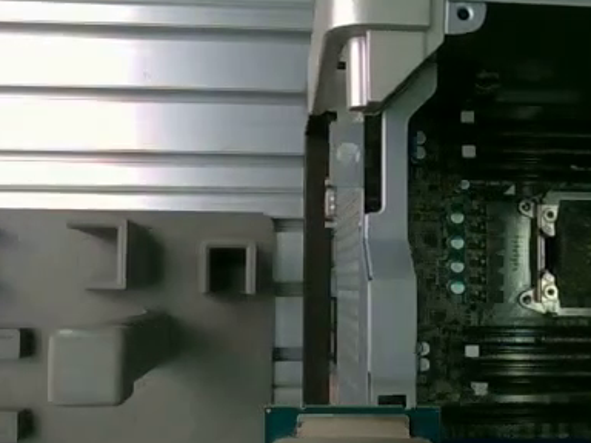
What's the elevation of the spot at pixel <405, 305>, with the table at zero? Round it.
approximately 17 centimeters
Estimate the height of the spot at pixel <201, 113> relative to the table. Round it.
approximately 0 centimeters
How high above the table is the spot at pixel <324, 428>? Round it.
approximately 22 centimeters
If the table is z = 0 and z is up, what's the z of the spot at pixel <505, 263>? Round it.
approximately 2 centimeters
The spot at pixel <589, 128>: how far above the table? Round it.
approximately 2 centimeters
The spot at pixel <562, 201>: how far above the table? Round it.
approximately 2 centimeters
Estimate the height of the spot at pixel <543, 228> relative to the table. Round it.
approximately 2 centimeters
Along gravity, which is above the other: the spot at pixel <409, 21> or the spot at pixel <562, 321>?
the spot at pixel <409, 21>
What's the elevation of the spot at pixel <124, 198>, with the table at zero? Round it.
approximately 0 centimeters
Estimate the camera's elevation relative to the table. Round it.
approximately 37 centimeters
